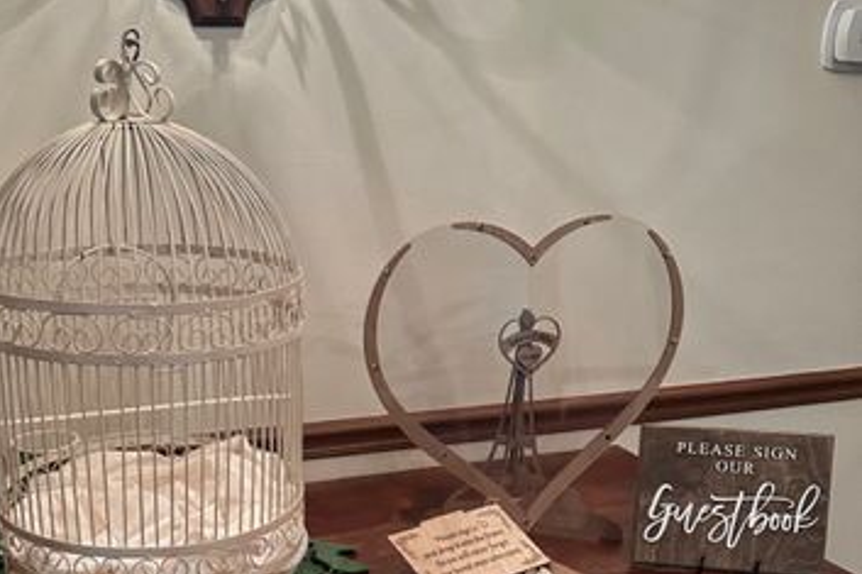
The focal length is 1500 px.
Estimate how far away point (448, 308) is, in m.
1.765
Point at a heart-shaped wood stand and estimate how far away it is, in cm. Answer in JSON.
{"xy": [589, 448], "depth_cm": 166.0}
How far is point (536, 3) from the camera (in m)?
1.729
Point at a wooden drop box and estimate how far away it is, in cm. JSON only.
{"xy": [496, 570], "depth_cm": 150.5}
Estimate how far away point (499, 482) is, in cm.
174.5
